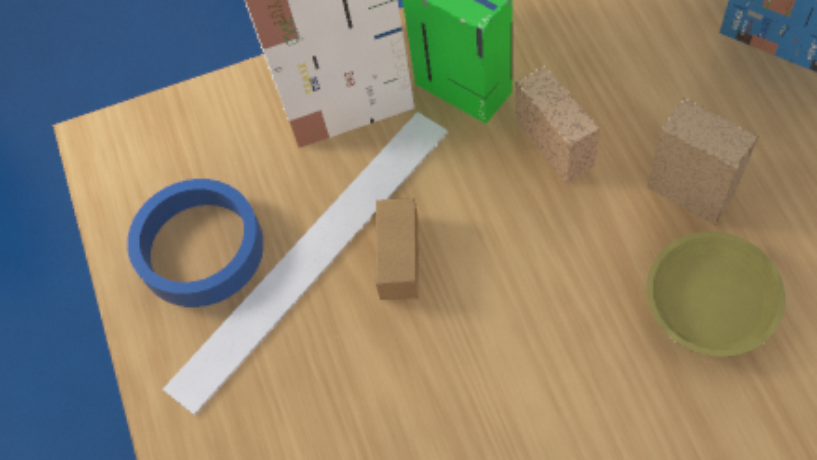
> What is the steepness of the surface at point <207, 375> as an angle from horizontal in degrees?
0°
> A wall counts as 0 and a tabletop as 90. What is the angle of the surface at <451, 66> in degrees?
0°
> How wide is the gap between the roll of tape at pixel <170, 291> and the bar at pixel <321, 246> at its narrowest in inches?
0.4 inches
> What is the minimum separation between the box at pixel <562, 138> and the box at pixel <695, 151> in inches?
1.7 inches
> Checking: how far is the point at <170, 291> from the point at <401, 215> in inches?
6.7 inches
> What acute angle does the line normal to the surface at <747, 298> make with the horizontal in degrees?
90°
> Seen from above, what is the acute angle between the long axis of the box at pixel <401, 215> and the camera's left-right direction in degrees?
90°
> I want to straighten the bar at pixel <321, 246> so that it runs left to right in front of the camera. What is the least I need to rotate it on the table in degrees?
51°
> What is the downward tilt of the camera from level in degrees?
61°
